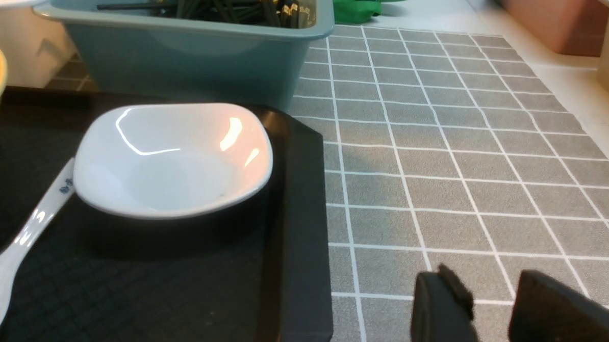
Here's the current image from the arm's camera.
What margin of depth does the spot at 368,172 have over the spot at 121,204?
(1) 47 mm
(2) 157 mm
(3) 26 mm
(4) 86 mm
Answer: 4
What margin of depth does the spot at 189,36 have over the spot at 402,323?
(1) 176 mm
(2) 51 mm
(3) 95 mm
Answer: 3
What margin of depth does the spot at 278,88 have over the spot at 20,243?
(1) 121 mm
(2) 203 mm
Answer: 1
